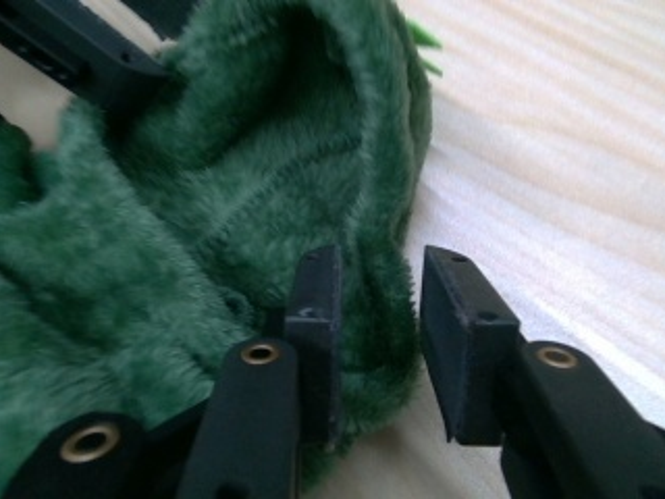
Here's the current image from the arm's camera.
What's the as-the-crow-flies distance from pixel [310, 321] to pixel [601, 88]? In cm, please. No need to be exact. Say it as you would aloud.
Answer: Fourteen centimetres.
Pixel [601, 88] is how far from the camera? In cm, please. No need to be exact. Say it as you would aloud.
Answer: Fifteen centimetres.
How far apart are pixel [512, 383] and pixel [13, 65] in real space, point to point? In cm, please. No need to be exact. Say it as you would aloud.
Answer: Twenty-four centimetres.
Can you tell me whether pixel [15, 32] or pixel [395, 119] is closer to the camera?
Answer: Pixel [395, 119].
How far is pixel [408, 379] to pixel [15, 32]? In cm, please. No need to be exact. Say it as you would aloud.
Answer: Thirteen centimetres.
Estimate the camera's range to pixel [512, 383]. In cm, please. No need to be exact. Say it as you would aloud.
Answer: Seven centimetres.
